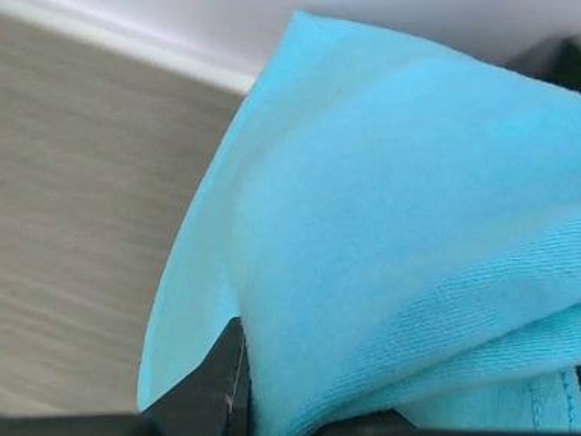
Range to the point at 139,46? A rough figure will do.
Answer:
approx. 36 centimeters
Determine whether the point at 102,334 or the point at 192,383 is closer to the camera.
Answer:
the point at 192,383
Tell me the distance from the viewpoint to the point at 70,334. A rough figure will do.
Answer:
approx. 32 centimeters
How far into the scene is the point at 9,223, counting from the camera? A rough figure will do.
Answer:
approx. 33 centimeters
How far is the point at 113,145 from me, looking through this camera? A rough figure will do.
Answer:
approx. 34 centimeters
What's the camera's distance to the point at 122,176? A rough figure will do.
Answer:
approx. 34 centimeters
